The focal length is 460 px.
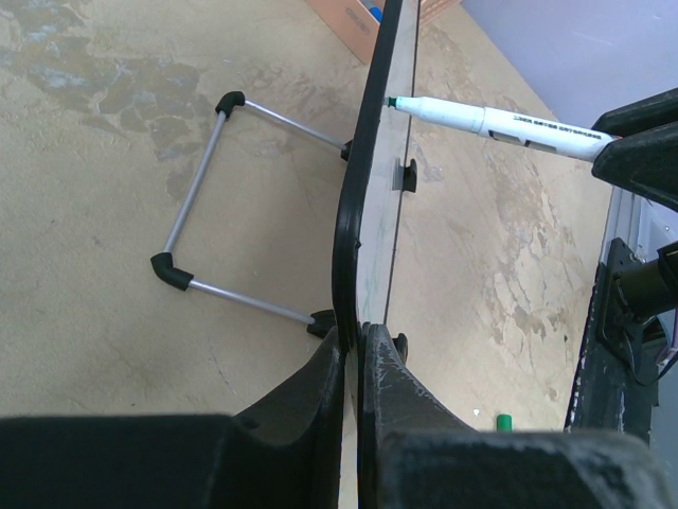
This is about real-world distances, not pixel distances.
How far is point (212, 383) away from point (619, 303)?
48.5cm

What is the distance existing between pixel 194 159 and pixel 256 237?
66mm

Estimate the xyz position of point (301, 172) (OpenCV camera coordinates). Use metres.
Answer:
(-0.028, -0.063, 0.359)

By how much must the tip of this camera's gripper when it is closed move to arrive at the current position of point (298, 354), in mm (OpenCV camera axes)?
(-33, 37, 146)

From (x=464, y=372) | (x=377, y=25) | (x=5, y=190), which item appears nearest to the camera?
(x=5, y=190)

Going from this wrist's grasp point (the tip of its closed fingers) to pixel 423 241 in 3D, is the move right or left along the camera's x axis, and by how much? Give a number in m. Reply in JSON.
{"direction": "right", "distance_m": 0.067}

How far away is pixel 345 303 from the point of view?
0.112 metres

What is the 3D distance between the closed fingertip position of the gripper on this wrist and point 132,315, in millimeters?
159

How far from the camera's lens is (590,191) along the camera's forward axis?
64.3 centimetres

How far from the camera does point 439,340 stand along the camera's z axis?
1.186 ft

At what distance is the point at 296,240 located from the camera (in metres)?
0.330

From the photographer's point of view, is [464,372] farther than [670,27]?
No

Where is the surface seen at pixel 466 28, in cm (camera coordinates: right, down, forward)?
(18.4, -32.5, 63.8)

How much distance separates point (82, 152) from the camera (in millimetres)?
278

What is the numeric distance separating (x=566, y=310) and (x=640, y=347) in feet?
0.404

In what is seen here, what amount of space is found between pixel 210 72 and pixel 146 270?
169 mm

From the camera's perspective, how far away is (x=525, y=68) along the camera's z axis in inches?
27.63

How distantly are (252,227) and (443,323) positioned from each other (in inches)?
6.78

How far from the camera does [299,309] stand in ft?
1.010

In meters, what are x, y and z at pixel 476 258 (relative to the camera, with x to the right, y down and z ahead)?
(0.133, 0.004, 0.430)

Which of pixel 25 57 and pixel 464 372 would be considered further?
pixel 464 372

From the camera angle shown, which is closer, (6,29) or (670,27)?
(6,29)

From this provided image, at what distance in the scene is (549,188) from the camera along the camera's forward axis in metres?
0.573

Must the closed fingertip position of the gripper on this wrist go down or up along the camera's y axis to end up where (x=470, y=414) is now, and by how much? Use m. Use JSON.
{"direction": "down", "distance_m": 0.099}

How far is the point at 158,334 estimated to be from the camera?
257 mm

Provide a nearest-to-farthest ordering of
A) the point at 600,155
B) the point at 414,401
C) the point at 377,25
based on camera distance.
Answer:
1. the point at 414,401
2. the point at 600,155
3. the point at 377,25

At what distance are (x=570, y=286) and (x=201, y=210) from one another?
0.413m
